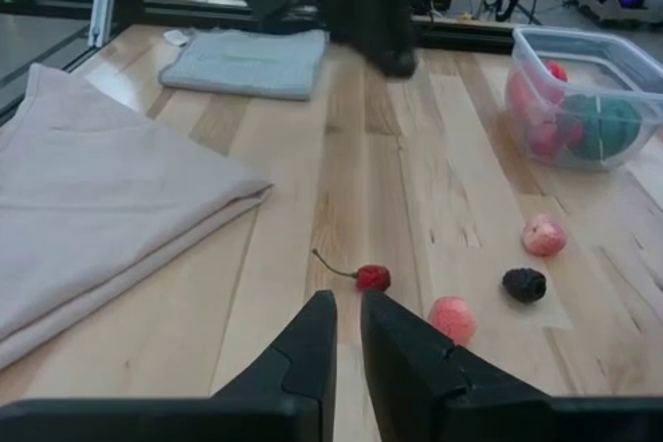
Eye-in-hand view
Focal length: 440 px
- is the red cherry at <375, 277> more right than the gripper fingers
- yes
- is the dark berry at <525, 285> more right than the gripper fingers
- yes
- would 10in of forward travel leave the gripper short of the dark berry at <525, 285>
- no
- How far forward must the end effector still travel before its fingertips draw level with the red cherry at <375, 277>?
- 15.8cm
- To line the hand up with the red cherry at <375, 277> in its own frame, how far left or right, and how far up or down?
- right 3.3cm, down 7.2cm
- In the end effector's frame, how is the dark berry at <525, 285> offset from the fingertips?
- right 13.1cm, down 7.6cm, forward 15.5cm
